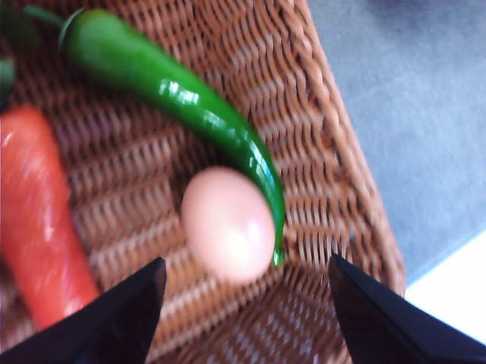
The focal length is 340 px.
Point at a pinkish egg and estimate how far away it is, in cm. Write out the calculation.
Pixel: (228, 223)
Opposite edges: (211, 166), (247, 284)
Size in the image = sqrt((247 - 211)**2 + (284 - 166)**2) = 123 px
Physical size ~ 6.4 cm
Depth = focal length * physical size / size in the image = 340 * 6.4 / 123 = 17.7 cm
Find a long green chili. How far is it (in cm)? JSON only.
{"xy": [190, 106], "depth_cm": 16.6}
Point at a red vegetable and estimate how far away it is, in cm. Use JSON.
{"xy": [38, 220], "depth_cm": 14.6}
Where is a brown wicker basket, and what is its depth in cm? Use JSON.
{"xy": [334, 174], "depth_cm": 18.3}
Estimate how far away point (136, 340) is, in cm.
9.8
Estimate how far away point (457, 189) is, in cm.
28.4
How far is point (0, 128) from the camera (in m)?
0.134
